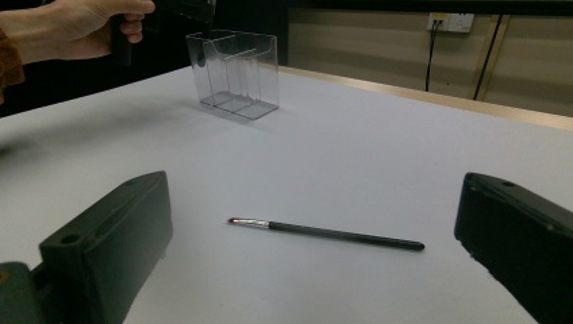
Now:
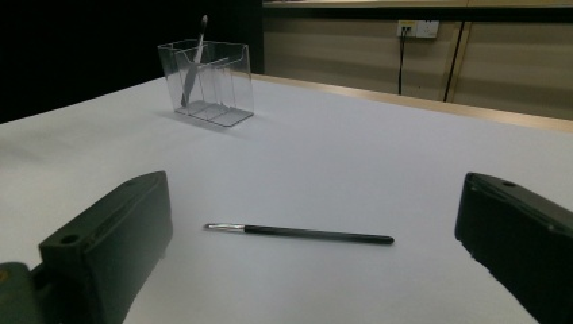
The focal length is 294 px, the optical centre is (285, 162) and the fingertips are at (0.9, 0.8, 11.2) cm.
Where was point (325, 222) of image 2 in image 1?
[350, 222]
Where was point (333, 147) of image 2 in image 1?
[359, 145]
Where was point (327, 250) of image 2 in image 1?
[353, 252]
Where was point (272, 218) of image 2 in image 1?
[294, 215]
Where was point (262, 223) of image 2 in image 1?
[287, 220]
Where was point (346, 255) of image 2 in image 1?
[373, 259]
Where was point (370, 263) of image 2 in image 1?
[398, 270]
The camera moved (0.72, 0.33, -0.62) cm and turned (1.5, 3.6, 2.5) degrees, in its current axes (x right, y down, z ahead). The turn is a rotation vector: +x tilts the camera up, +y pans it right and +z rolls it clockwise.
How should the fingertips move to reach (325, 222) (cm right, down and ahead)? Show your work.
In image 1: (350, 222)
Lens distortion: small
Corrected for the turn = (350, 222) rotated by (-1.5, -3.6, -2.5) degrees = (334, 227)
Disparity in x = 334 - 325 = 9 px, too small to triangulate
Estimated depth ≈ 24.6 cm
Right of the camera = (x - centre x) · depth / focal length = (325 - 285) · 24.6 / 294 = 3.3 cm
Down from the camera = (y - centre y) · depth / focal length = (222 - 162) · 24.6 / 294 = 5.0 cm
Offset = (right, down, depth) - fingertips = (3.3, 5.0, 24.6) - (0.9, 0.8, 11.2) = (2.4, 4.2, 13.4) cm
Between the fingers? no
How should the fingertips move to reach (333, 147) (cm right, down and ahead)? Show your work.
In image 1: (359, 145)
Lens distortion: small
Corrected for the turn = (359, 145) rotated by (-1.5, -3.6, -2.5) degrees = (339, 150)
Disparity in x = 339 - 333 = 6 px, too small to triangulate
Estimated depth ≈ 35.1 cm
Right of the camera = (x - centre x) · depth / focal length = (333 - 285) · 35.1 / 294 = 5.7 cm
Down from the camera = (y - centre y) · depth / focal length = (147 - 162) · 35.1 / 294 = -1.8 cm
Offset = (right, down, depth) - fingertips = (5.7, -1.8, 35.1) - (0.9, 0.8, 11.2) = (4.8, -2.6, 23.9) cm
Between the fingers? no
